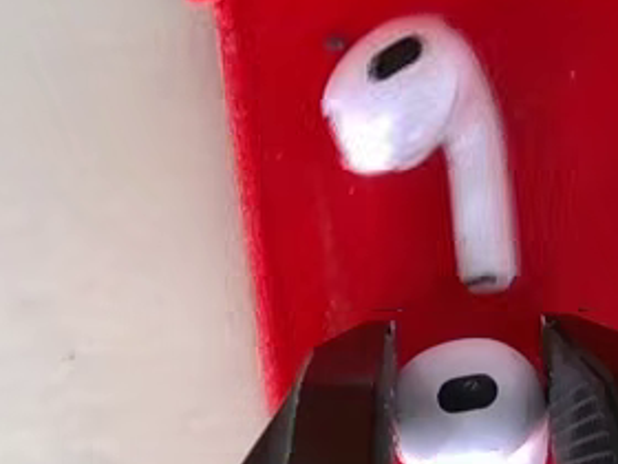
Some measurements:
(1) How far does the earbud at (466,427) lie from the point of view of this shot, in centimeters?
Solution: about 9.1 centimeters
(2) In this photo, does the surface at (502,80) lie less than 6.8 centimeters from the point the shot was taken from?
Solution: no
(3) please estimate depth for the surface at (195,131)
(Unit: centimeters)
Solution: about 11.6 centimeters
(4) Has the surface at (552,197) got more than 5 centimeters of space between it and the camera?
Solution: yes
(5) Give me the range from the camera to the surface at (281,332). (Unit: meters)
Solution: about 0.113 meters
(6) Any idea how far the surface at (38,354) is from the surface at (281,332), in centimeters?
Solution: about 3.3 centimeters
